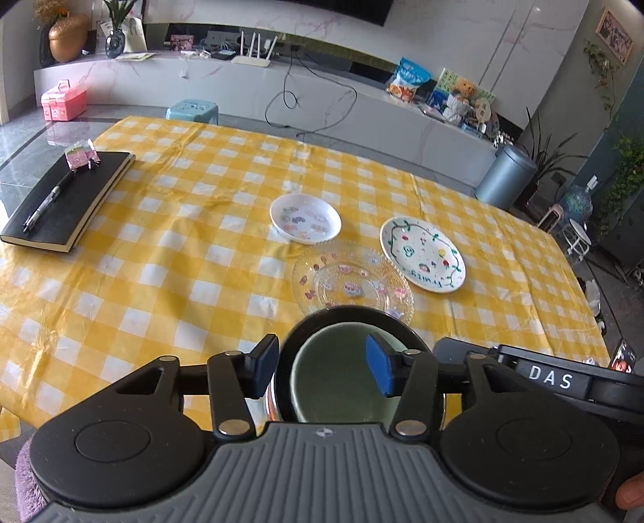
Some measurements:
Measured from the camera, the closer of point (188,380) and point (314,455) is point (314,455).
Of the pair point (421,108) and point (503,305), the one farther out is point (421,108).
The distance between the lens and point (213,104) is 1139 mm.
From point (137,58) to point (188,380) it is 1799 mm.
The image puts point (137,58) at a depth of 1078 mm.
